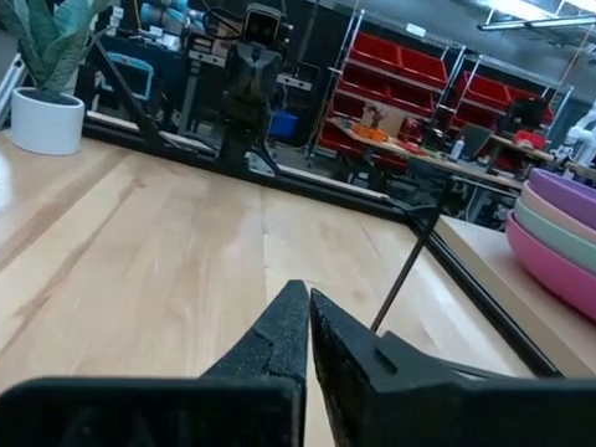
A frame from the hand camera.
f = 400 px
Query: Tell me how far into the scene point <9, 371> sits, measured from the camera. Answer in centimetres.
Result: Approx. 23.4cm.
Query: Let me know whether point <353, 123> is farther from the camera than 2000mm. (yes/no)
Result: Yes.
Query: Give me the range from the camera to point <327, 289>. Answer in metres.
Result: Approx. 0.467m.
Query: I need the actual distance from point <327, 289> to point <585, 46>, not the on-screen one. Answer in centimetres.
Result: Approx. 503.2cm.
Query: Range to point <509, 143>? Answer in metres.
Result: Approx. 3.594m.
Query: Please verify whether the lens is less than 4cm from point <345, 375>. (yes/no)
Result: No.
